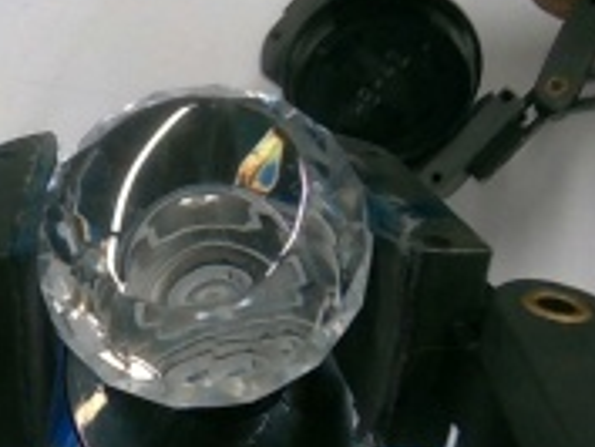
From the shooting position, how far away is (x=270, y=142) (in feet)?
0.291

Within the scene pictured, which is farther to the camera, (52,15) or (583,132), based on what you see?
(52,15)

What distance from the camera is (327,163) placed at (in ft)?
0.291

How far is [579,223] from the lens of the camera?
28.2cm

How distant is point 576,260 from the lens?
0.273 metres

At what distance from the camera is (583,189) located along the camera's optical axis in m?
0.291

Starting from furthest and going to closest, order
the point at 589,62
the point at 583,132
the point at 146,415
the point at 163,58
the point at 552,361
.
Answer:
the point at 163,58, the point at 583,132, the point at 589,62, the point at 146,415, the point at 552,361

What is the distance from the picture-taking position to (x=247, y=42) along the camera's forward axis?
1.099ft

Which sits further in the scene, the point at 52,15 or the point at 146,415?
the point at 52,15

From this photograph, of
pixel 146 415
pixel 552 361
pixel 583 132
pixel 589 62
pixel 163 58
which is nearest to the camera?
pixel 552 361

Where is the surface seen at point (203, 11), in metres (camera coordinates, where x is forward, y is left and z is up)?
(0.347, 0.045, 0.101)

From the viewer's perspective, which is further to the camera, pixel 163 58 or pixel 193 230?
pixel 163 58

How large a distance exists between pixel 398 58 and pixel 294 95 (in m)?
0.030

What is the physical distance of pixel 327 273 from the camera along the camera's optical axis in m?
0.086

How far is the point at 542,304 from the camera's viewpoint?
0.084m

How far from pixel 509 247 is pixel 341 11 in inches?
4.25

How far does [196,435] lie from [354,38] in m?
0.147

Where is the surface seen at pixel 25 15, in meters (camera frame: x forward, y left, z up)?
(0.345, 0.134, 0.104)

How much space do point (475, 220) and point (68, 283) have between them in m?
0.218

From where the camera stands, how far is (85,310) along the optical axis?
8.1 centimetres

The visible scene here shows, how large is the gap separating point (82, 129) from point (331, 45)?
0.130 m

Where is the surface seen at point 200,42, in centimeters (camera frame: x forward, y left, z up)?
(33.5, 4.5, 8.3)
